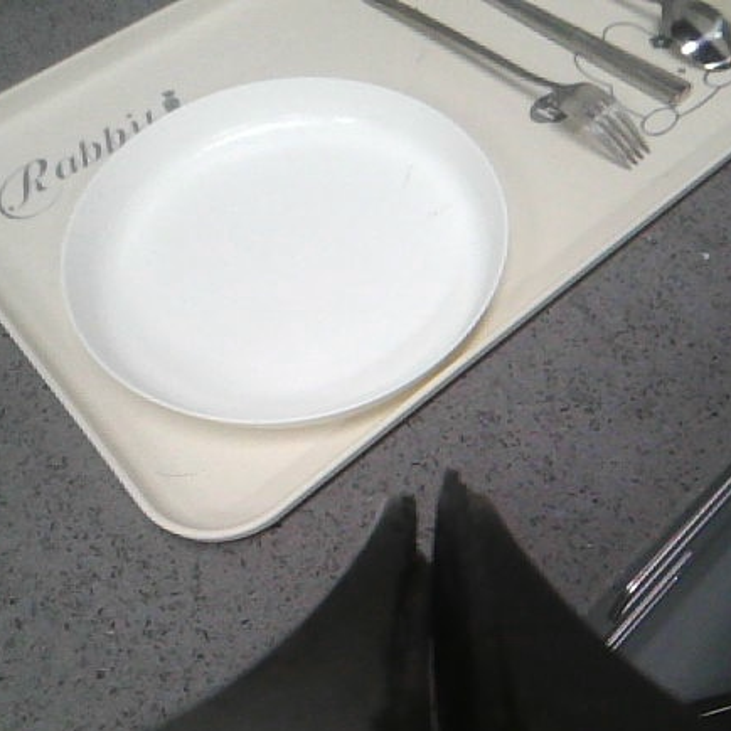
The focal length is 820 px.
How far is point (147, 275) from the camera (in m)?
0.36
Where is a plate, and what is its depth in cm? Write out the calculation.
Pixel: (288, 248)
Endpoints: (64, 288), (505, 215)
Span in the image = sqrt((505 - 64)**2 + (288 - 215)**2) = 447 px
Real span ~ 18.3 cm
Depth = focal length * real span / span in the image = 820 * 18.3 / 447 = 33.6 cm
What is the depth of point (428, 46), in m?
0.44
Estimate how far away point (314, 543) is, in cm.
29.5
